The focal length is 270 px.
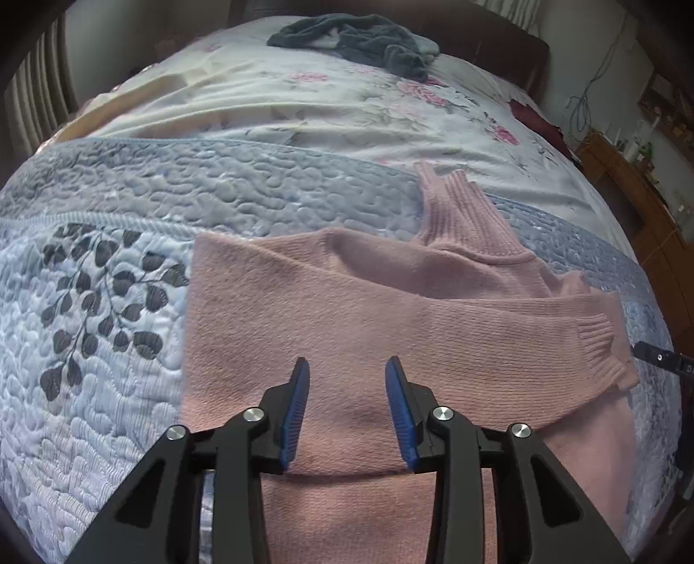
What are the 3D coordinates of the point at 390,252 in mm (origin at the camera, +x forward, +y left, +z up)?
(223, -37, 36)

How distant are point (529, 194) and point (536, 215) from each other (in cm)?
6.0

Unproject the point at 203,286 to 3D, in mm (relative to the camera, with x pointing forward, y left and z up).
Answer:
(154, 92, 5)

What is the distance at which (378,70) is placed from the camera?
1.797 ft

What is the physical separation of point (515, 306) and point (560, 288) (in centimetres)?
10.7

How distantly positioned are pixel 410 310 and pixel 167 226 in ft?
0.716

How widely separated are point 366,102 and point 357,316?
46.6 centimetres

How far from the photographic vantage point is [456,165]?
0.369 m

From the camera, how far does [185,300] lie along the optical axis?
167mm

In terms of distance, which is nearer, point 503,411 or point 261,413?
point 261,413

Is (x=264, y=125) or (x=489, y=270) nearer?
(x=489, y=270)

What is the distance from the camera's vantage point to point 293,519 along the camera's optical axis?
9.9cm

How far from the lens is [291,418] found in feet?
0.265

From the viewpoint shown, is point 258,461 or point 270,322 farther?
point 270,322

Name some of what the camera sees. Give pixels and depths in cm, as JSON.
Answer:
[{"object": "floral sheet", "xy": [303, 113], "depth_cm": 34.1}]

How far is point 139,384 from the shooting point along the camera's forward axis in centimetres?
12.6

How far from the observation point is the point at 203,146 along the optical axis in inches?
10.05

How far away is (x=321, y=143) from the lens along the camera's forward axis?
31.0cm
